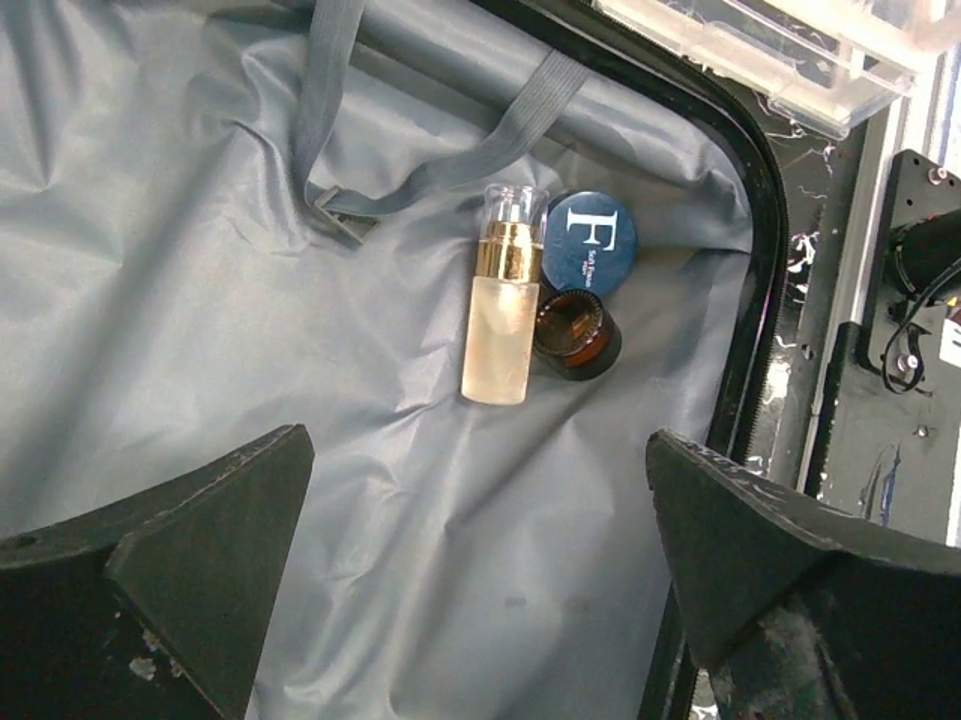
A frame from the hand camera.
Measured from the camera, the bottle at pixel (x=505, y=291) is 31.7 cm away.
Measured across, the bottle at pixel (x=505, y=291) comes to 3.6 cm.
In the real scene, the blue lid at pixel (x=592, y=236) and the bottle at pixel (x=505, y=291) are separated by 6.9 cm, point to point.
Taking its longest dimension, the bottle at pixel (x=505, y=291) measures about 11.9 cm.
